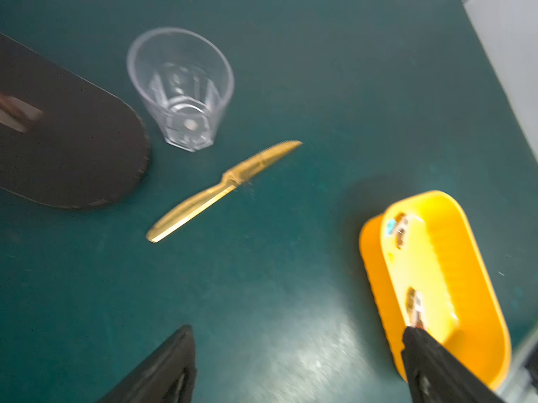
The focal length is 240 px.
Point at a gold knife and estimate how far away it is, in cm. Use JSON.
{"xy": [255, 164], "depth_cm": 31.0}
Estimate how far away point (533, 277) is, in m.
0.493
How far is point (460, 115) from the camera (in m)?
0.511
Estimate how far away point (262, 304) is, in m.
0.278
